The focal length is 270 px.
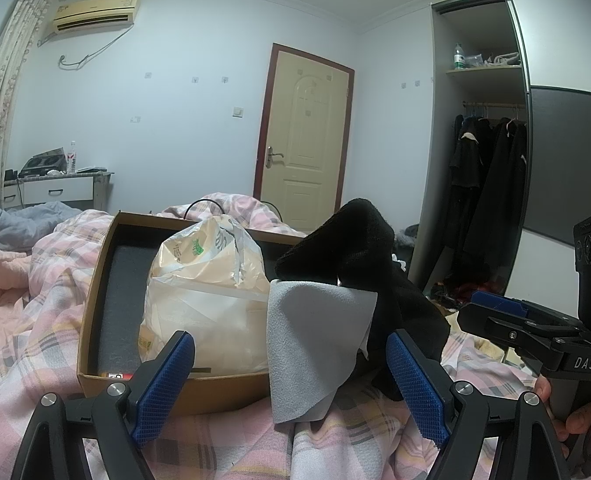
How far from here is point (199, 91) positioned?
1.689 metres

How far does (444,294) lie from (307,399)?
4.337 ft

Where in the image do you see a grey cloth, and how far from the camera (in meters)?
(314, 346), 0.104 meters

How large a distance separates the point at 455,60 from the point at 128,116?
204.6cm

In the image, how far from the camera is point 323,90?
209.4 centimetres

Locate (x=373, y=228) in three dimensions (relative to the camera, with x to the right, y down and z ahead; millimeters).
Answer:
(30, -5, 101)

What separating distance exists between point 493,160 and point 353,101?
1736 mm

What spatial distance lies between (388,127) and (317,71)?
2.659 feet

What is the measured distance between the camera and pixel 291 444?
0.090 m

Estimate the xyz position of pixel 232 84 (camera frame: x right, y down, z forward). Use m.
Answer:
(-0.471, -1.202, 1.780)

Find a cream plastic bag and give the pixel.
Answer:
[204, 293]

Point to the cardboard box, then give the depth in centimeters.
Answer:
[94, 294], 12.2 centimeters

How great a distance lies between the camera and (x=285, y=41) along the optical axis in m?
1.843

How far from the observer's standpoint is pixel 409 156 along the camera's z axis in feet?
5.728

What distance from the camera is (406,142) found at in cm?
176.6

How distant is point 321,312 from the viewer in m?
0.102

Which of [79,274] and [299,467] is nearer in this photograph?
[299,467]

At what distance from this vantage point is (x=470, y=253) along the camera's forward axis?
3.097 feet

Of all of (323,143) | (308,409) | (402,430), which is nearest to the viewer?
(308,409)

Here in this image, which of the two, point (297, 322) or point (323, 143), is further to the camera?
point (323, 143)
